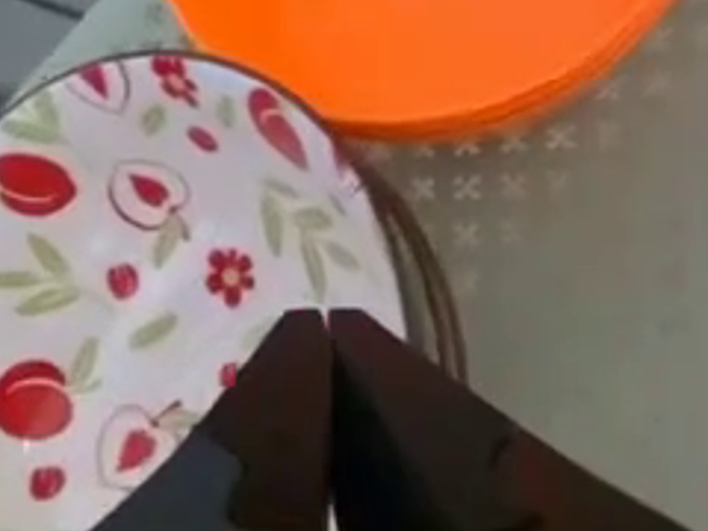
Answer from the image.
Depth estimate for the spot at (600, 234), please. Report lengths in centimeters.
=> around 22.6 centimeters
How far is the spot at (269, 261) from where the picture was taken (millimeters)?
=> around 209 millimeters
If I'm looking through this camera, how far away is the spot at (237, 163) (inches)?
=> around 7.7 inches
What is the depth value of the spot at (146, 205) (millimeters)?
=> around 212 millimeters
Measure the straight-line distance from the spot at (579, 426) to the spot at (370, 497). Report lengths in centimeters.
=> around 14.6 centimeters
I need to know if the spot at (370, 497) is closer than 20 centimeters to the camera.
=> yes
